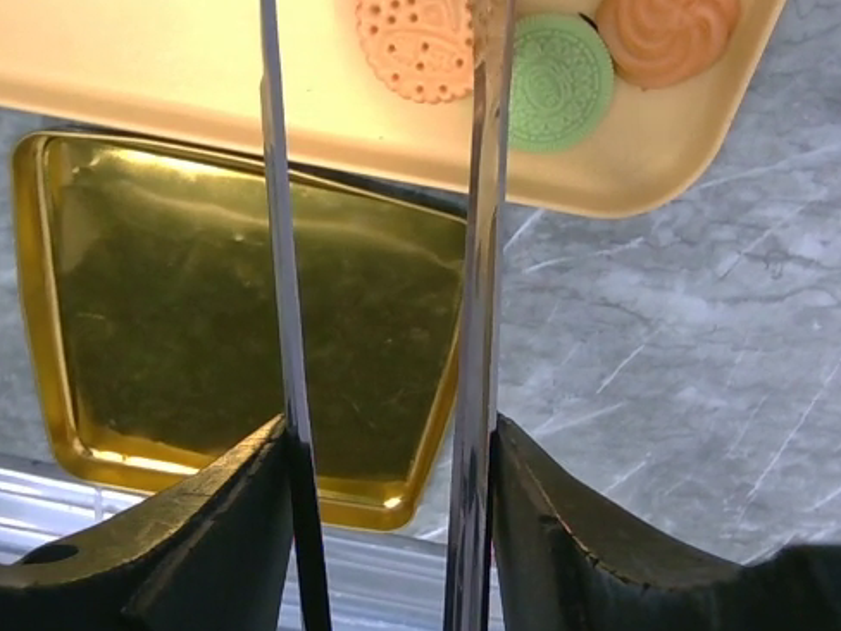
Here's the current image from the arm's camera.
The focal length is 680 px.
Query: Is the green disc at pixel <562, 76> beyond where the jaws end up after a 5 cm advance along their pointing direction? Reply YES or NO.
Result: YES
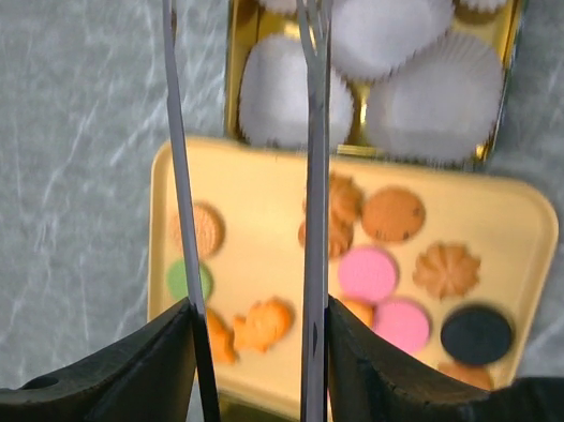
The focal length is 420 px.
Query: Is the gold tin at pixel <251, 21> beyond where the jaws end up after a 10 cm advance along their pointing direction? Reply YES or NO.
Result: YES
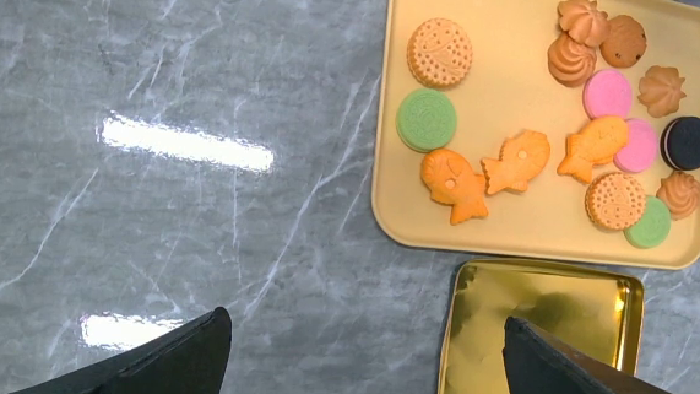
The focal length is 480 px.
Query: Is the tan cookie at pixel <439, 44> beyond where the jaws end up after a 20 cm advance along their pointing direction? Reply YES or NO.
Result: YES
